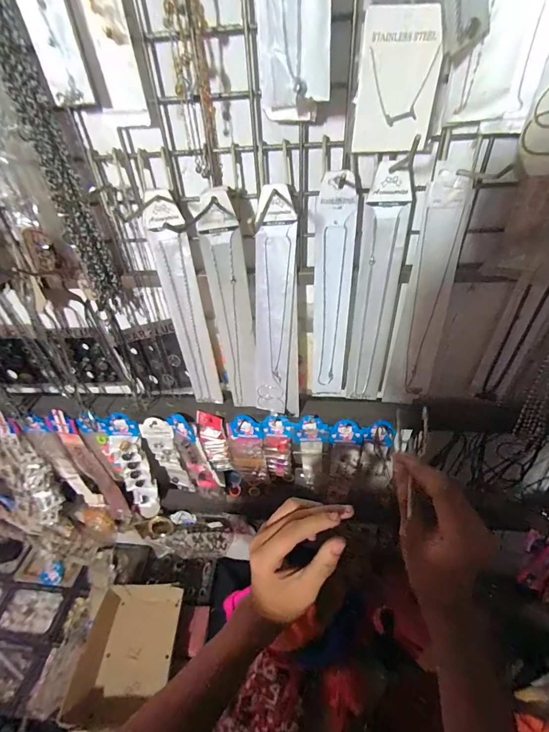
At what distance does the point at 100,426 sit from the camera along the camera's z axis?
0.53 m

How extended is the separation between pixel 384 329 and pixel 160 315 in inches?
11.11

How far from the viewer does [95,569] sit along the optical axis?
911 millimetres

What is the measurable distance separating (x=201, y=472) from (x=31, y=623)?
715mm

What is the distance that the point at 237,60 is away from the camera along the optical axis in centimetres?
28.4

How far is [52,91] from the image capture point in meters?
0.28

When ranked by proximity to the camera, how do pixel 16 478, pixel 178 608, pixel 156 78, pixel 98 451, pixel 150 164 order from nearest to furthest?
1. pixel 156 78
2. pixel 150 164
3. pixel 98 451
4. pixel 16 478
5. pixel 178 608

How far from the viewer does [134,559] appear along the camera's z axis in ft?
3.05

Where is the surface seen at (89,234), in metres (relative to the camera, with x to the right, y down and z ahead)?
(-0.191, -0.137, 0.361)

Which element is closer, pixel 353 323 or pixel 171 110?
pixel 171 110

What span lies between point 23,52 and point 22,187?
105mm

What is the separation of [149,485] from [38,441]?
0.20m

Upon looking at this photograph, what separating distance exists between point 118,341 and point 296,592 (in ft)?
1.16

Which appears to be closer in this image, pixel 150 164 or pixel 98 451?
pixel 150 164

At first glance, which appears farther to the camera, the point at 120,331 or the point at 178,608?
the point at 178,608

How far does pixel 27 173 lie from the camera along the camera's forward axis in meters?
0.32

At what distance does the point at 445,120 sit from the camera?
0.28m

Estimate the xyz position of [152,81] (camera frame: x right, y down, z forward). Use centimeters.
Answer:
(-10.2, -23.7, 29.1)

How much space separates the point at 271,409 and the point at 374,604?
51.5cm

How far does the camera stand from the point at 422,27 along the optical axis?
0.802 ft

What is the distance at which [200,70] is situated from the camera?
0.28 meters

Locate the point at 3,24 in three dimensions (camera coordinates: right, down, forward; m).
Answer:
(-0.201, -0.253, 0.259)

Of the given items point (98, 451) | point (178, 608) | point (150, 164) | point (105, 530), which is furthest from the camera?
point (178, 608)
